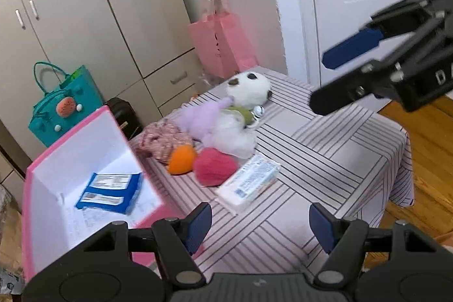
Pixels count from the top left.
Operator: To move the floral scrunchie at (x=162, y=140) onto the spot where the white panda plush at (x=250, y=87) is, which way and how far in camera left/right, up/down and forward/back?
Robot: 140 mm to the right, 93 mm up, 37 mm forward
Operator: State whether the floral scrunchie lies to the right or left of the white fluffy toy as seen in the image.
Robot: Left
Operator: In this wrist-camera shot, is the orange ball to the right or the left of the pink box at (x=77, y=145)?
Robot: Right
